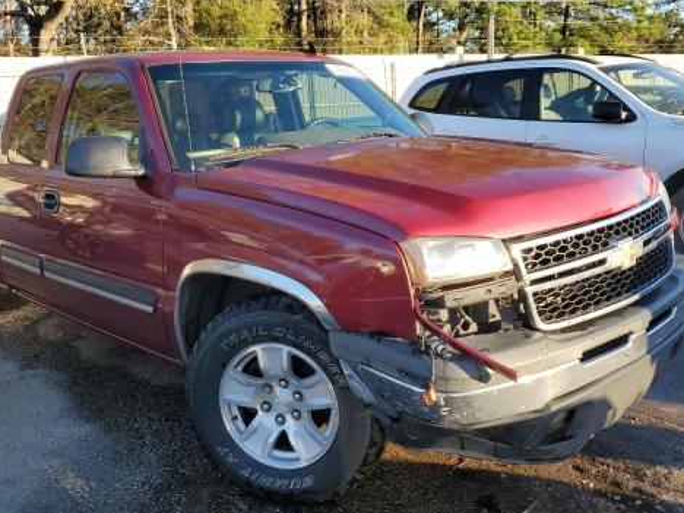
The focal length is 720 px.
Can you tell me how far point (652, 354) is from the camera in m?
2.88

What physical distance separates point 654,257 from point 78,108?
10.1 feet

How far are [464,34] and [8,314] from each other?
38035mm

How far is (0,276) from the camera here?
187 inches

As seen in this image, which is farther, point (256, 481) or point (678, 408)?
point (678, 408)

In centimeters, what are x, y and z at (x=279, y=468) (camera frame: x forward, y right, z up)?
(296, -25, -86)

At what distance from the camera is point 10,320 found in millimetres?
5712

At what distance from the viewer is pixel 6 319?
576cm

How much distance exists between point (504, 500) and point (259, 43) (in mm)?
27361

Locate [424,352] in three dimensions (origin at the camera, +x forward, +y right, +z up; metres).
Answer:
(2.39, 0.27, -0.31)

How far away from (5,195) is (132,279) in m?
1.52

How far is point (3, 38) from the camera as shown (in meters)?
26.9

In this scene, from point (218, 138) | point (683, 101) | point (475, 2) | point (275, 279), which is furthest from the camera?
point (475, 2)

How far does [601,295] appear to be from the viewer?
284cm

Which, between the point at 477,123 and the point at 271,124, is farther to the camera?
the point at 477,123

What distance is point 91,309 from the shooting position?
3.87 meters

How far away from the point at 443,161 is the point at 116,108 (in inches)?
68.3

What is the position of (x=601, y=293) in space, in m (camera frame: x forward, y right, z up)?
(2.84, 0.99, -0.14)

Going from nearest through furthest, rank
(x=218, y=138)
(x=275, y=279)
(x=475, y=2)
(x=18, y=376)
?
1. (x=275, y=279)
2. (x=218, y=138)
3. (x=18, y=376)
4. (x=475, y=2)

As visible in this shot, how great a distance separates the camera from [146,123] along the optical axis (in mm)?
3433

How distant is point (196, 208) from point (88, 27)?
28.0 m

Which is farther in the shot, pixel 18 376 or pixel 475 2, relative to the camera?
pixel 475 2

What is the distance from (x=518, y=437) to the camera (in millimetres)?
2493
